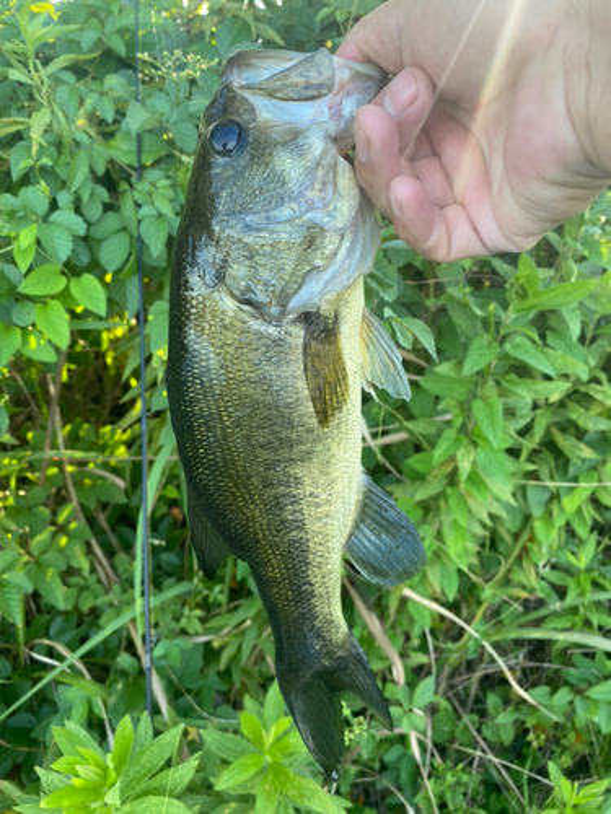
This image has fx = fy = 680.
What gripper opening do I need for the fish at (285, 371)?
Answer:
I'd estimate 0.096 m.
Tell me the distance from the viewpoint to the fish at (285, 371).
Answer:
About 0.281 m from the camera.
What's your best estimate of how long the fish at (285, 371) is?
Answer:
Looks like 0.300 m.
